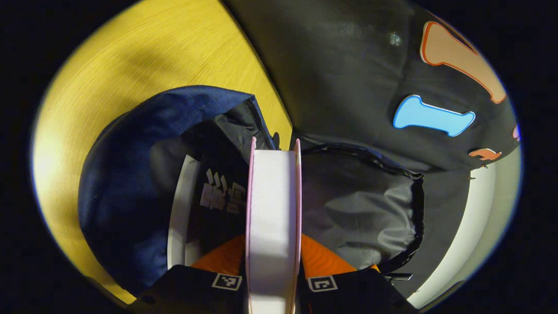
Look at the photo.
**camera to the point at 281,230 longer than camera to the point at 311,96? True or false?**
false

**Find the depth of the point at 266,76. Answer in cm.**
33.1 cm

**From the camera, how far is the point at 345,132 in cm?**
46.9 cm

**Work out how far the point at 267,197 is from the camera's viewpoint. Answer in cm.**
11.0 cm

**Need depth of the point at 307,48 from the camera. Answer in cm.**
22.4 cm

